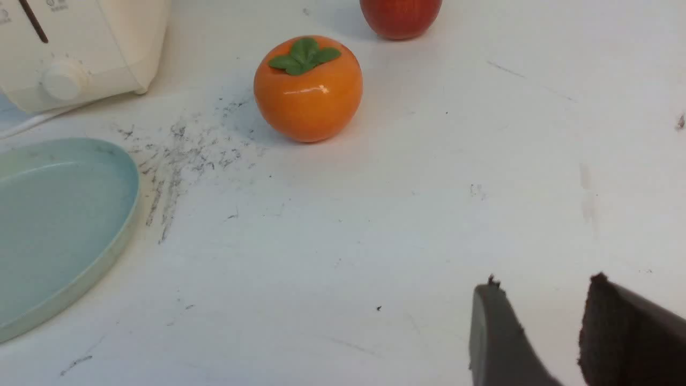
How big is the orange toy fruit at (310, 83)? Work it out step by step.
True span ≈ 8.2 cm
Endpoints: (282, 133), (335, 40)
Span in pixels = √((335 − 282)² + (133 − 40)²) = 107 px
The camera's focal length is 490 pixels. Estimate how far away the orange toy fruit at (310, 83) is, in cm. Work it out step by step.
Distance from the camera = focal length × true span / span in pixels = 490 × 8.2 / 107 = 37.6 cm
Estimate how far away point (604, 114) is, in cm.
35.7
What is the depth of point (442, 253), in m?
0.285
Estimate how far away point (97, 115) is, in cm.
46.4
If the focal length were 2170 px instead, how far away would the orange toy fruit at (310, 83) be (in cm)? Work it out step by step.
Distance from the camera = focal length × true span / span in pixels = 2170 × 8.2 / 107 = 166.3 cm
